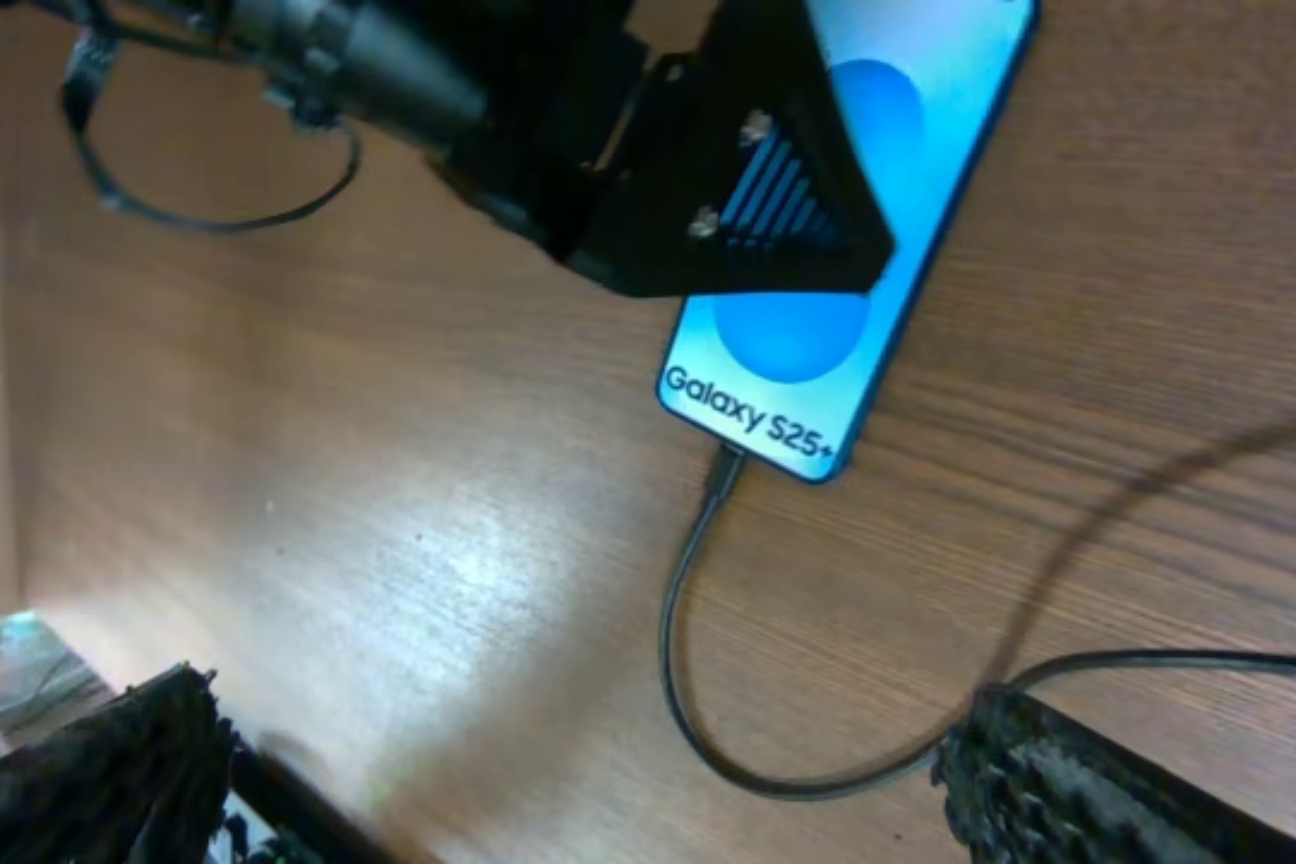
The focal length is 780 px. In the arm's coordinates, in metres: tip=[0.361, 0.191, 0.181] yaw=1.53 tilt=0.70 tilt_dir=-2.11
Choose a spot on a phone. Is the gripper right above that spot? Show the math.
Phone: at (776, 356)
Spot straight below the gripper: (955, 484)
Gap right in the image: about -0.058 m
Gap up in the image: about 0.040 m
Image right, in the arm's axes = (cos(yaw), sin(yaw)) = (cos(1.53), sin(1.53)) = (0.041, 0.999)
Image up, in the arm's axes = (-sin(yaw), cos(yaw)) = (-0.999, 0.041)
Move = gap right * image right + gap up * image up = -0.058 * (0.041, 0.999) + 0.040 * (-0.999, 0.041) = (-0.042, -0.056) m
Goal = tip + move = (0.361, 0.191) + (-0.042, -0.056) = (0.319, 0.135) m
Length of the move = sqrt((-0.042)^2 + (-0.056)^2) = 0.070 m
Lined up (within 0.02 m)? 0.070 >= 0.02, so no
